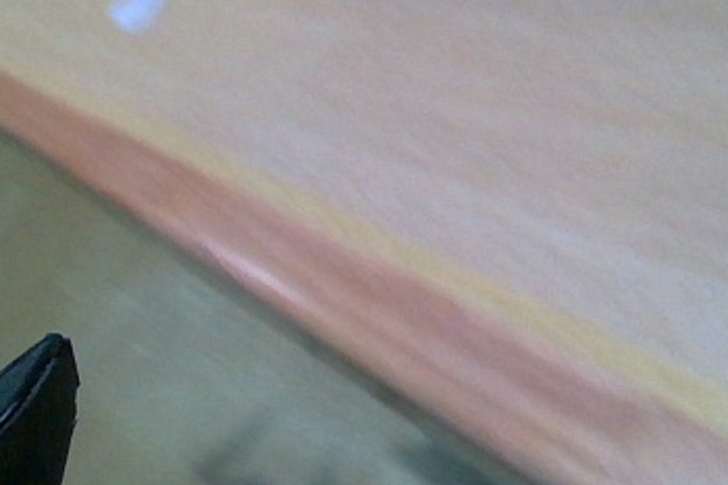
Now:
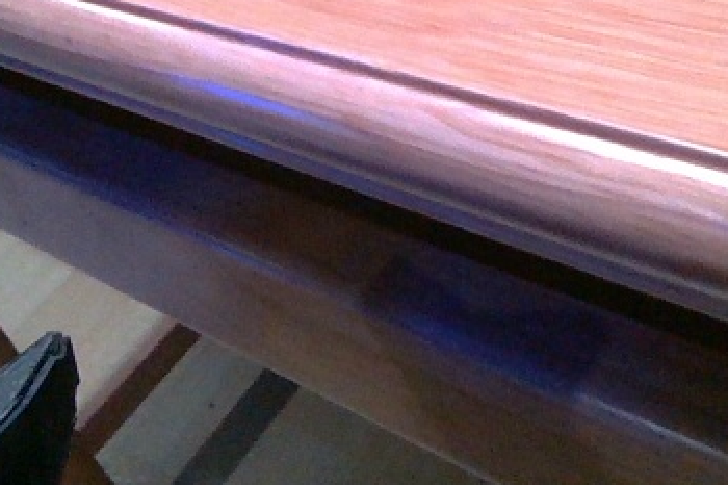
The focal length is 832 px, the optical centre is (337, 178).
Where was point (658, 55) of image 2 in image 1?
out of view
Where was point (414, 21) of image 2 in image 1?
out of view
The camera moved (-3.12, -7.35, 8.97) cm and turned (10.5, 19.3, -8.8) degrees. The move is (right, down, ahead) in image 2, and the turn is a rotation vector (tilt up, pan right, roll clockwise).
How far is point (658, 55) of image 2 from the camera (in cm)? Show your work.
In image 1: out of view, so can't triangulate
Depth by eye ≈ 10.2 cm
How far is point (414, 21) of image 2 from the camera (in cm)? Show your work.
In image 1: out of view, so can't triangulate
Depth by eye ≈ 11.7 cm
